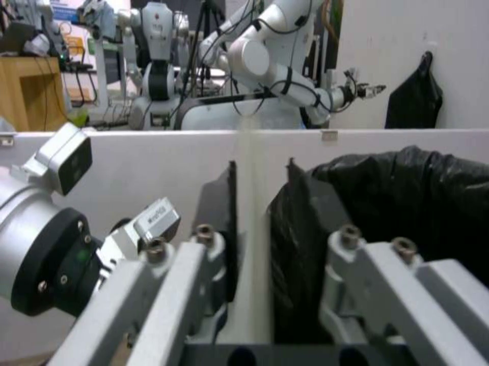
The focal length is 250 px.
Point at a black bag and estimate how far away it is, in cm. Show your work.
Location: (415, 103)
Edge pixels: (396, 88), (442, 94)
Size in the image = sqrt((442 - 396)**2 + (94 - 88)**2) = 46 px
True size ~ 22.1 cm
Distance from the camera = focal length * true size / size in the image = 250 * 22.1 / 46 = 120.1 cm
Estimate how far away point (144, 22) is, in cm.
228.8
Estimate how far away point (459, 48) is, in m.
1.06
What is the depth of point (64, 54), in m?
2.61
